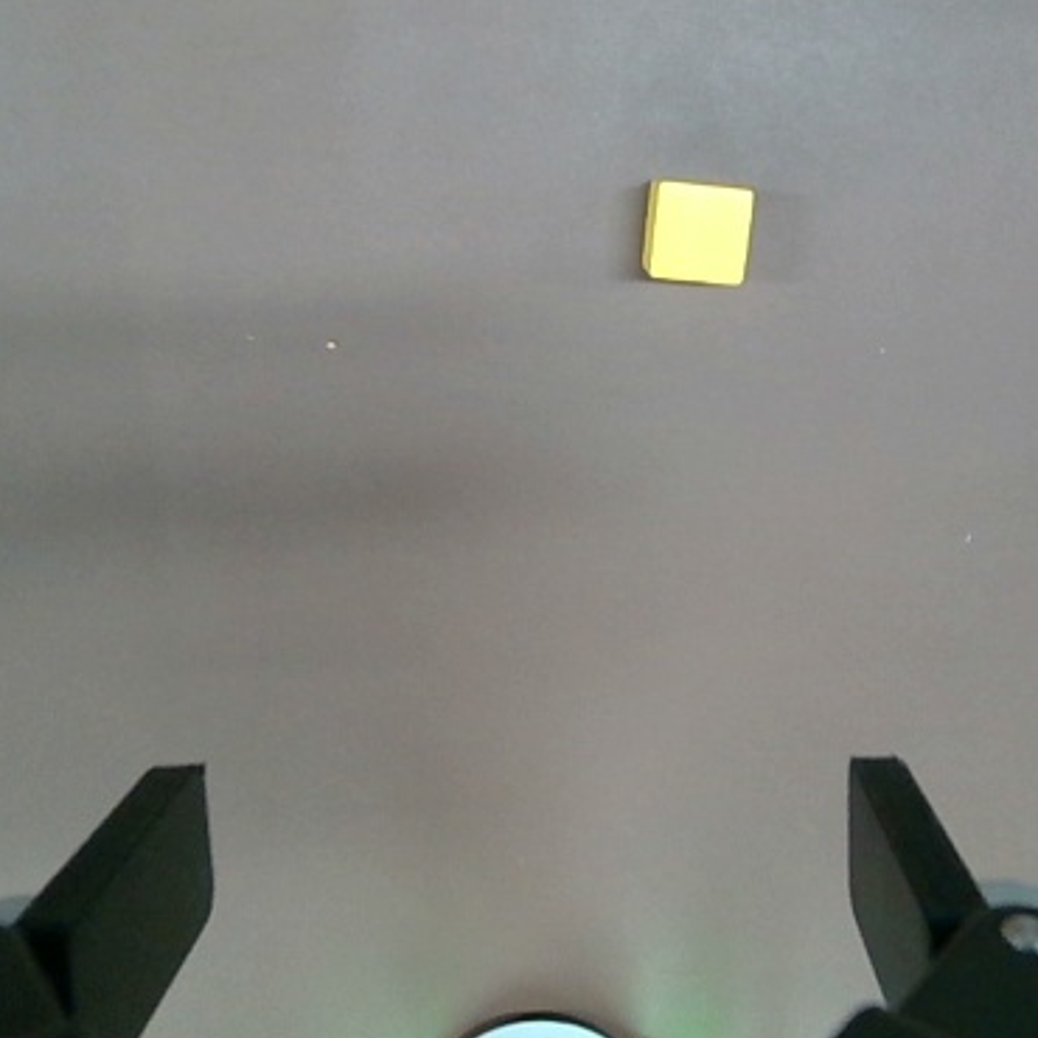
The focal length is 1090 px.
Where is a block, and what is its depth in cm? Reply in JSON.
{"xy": [697, 234], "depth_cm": 56.4}
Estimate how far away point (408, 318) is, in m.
0.610
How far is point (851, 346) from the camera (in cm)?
62.2
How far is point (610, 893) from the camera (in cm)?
69.5
